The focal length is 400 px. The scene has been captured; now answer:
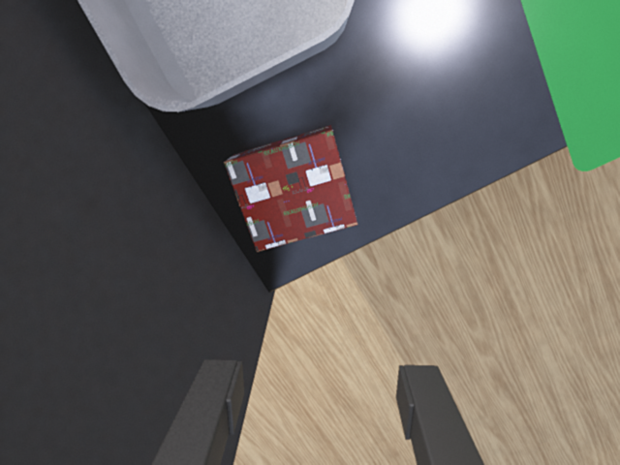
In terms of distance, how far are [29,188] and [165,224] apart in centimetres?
10.8

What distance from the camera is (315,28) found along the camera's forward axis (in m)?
0.335

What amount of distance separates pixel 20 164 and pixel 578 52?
0.413m

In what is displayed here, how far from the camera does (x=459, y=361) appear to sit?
1.192 metres

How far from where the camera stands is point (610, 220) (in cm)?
102.9

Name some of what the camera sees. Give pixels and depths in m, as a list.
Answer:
- box (292, 189): 0.339 m

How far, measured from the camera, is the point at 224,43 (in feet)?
1.119

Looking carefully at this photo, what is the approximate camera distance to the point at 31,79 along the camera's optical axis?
240 millimetres

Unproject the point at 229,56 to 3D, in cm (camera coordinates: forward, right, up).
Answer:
(34.5, -7.0, 15.2)

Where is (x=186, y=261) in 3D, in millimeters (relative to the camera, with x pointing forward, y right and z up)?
(305, -94, -22)

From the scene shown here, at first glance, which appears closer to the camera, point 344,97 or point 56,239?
point 56,239

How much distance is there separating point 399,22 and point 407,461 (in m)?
1.394

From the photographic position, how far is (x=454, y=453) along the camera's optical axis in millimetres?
85

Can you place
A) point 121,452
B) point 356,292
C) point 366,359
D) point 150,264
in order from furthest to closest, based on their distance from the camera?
1. point 366,359
2. point 356,292
3. point 150,264
4. point 121,452

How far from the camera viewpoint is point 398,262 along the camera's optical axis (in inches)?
42.86

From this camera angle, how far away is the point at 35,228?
19.2cm

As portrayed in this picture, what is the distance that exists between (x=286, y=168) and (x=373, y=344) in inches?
37.56

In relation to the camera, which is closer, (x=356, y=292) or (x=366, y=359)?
(x=356, y=292)
